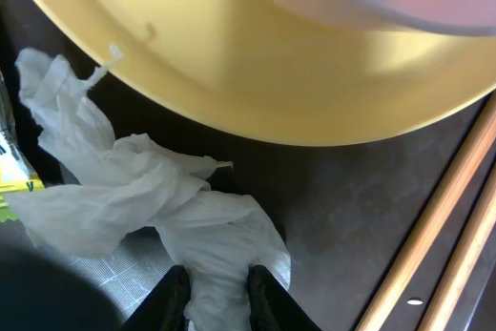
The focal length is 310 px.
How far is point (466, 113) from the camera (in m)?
0.113
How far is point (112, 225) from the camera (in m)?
0.081
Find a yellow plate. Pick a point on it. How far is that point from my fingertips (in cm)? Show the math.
Where the fingertips would meet: pixel (211, 281), depth ≈ 9.5 cm
Yellow plate: pixel (283, 80), depth ≈ 9.7 cm
Forward = object depth - fingertip depth = 9.7 - 9.5 = 0.2 cm
Right of the fingertips ≈ 2.3 cm
Down from the fingertips ≈ -6.2 cm
Distance = sqrt(forward^2 + right^2 + down^2) = sqrt(0.2^2 + 2.3^2 + (-6.2)^2) = 6.6 cm
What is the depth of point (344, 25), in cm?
9.8
